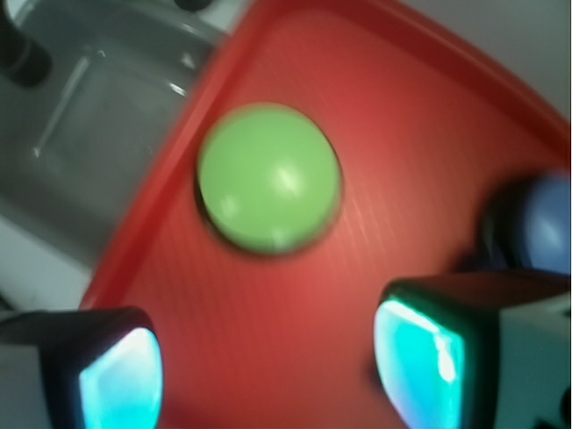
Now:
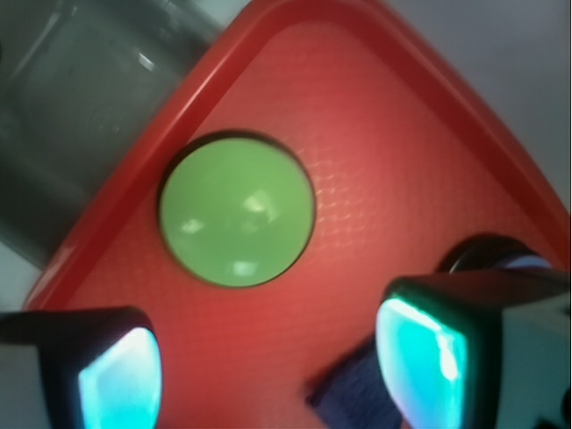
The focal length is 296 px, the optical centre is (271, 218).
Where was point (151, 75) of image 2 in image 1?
[177, 98]
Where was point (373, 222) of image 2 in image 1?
[398, 181]
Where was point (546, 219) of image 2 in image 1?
[567, 148]
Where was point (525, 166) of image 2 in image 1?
[528, 102]
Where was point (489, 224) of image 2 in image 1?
[513, 164]
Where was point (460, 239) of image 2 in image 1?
[489, 183]
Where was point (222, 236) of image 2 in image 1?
[259, 203]
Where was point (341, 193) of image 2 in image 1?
[361, 161]
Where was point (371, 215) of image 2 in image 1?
[394, 176]
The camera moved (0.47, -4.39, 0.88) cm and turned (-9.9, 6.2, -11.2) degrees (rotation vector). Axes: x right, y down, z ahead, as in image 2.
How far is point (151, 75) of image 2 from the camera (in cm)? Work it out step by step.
Match in image 1: (177, 98)
Lens distortion: small
With the camera's turn undone = (177, 98) rotated by (9.9, -6.2, 11.2) degrees = (164, 5)
Shift in y = 5 - 75 = -70 px
Pixels from centre = 5 - 218 = -213 px
Depth = (focal length * move down - pixels from centre * move ahead) / shift = (296 * (-4.39) - (-213) * 0.88) / (-70) = (-1299.44 - (-187.44)) / (-70) = -1112 / (-70) = 15.9 cm
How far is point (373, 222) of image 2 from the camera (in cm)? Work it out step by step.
Match in image 1: (398, 181)
Lens distortion: small
With the camera's turn undone = (398, 181) rotated by (9.9, -6.2, 11.2) degrees = (374, 153)
Shift in y = 153 - 222 = -69 px
Pixels from centre = 153 - 218 = -65 px
Depth = (focal length * move down - pixels from centre * move ahead) / shift = (296 * (-4.39) - (-65) * 0.88) / (-69) = (-1299.44 - (-57.2)) / (-69) = -1242.24 / (-69) = 18.0 cm
